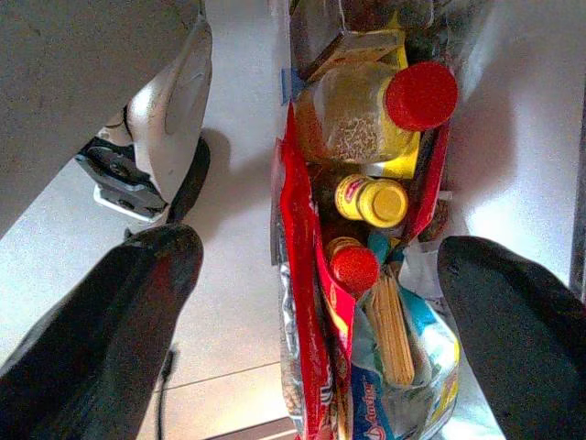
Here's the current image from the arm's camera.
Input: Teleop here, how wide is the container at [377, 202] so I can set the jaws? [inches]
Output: 1.1 inches
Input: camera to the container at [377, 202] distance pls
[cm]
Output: 23.1 centimetres
